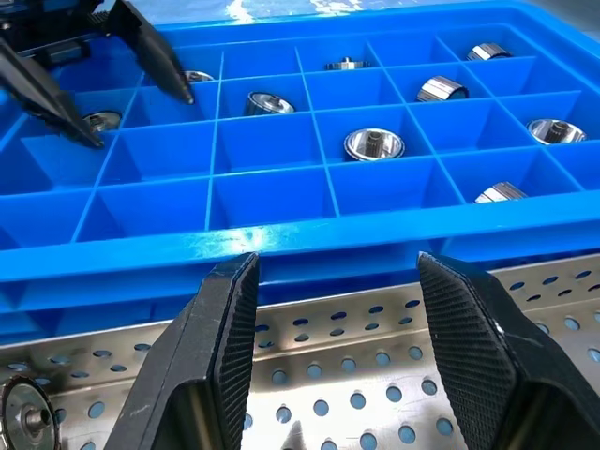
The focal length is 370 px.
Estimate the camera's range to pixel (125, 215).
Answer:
17.5 centimeters
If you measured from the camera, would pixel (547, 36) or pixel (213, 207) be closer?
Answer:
pixel (213, 207)
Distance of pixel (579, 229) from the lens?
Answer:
13.5 centimeters
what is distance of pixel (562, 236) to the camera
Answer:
13.6 centimeters
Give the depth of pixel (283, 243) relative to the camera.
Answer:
12.1 centimeters
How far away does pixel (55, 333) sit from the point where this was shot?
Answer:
14.0 centimeters
